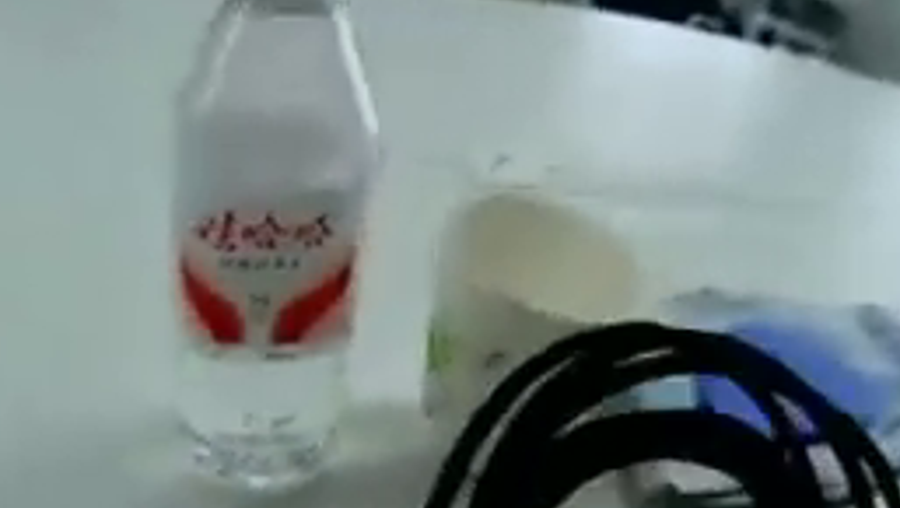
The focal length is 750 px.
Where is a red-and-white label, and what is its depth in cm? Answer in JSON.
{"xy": [264, 268], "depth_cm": 18.2}
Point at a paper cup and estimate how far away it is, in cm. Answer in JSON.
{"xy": [537, 275], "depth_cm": 25.5}
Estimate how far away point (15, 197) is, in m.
0.355
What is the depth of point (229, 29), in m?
0.160
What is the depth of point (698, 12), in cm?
237.7
